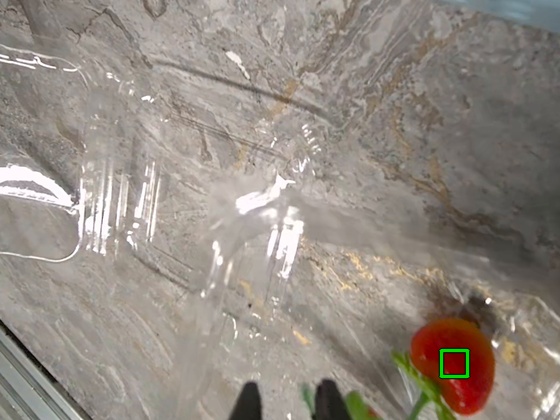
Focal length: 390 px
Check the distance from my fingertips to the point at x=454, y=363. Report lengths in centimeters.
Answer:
5.3 cm
